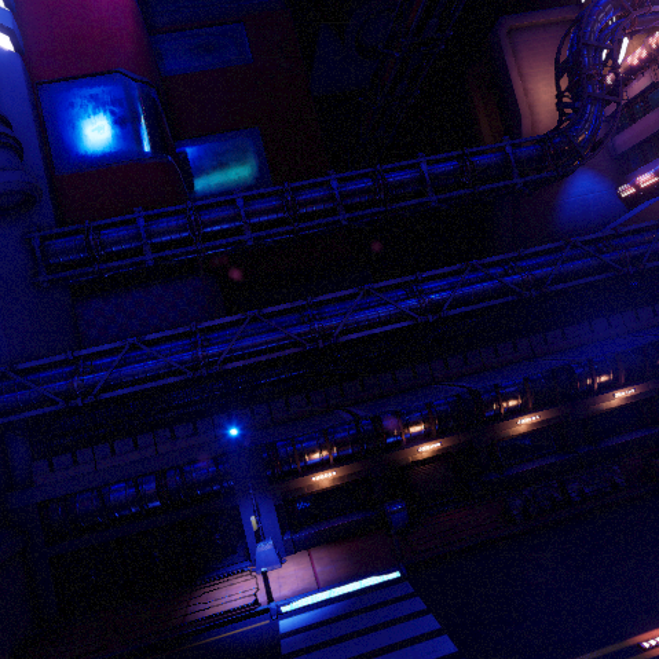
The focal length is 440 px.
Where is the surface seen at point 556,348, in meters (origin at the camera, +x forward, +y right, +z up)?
(21.99, 10.88, -0.96)

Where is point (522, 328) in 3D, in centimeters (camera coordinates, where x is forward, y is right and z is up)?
(2199, 925, 4)

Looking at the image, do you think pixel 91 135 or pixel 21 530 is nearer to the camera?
pixel 21 530

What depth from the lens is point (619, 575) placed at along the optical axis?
13104 mm

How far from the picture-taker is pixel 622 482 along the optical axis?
1818 centimetres

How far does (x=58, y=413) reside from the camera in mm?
18170

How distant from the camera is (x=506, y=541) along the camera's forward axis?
54.1 ft

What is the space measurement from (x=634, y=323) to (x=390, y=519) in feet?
51.1

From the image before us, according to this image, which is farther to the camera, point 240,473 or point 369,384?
point 369,384

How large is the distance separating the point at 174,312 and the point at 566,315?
67.0 feet

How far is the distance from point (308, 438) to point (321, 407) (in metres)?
1.55

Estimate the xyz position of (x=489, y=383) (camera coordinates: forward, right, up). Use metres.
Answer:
(16.65, 5.84, -2.00)

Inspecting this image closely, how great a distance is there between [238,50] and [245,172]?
985 centimetres

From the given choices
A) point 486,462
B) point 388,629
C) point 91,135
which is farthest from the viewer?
point 91,135

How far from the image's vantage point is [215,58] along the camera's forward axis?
33.7 meters

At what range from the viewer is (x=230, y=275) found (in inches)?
1248

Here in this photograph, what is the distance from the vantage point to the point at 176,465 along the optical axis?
1851 centimetres

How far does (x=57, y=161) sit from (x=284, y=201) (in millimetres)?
12785

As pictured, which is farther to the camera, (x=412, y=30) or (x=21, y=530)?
(x=412, y=30)

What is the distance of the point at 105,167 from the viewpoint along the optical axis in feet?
77.0

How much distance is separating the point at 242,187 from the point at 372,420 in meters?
21.0

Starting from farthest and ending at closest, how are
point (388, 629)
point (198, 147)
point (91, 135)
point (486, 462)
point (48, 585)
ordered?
point (198, 147), point (91, 135), point (486, 462), point (48, 585), point (388, 629)

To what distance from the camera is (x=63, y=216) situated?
74.9 feet
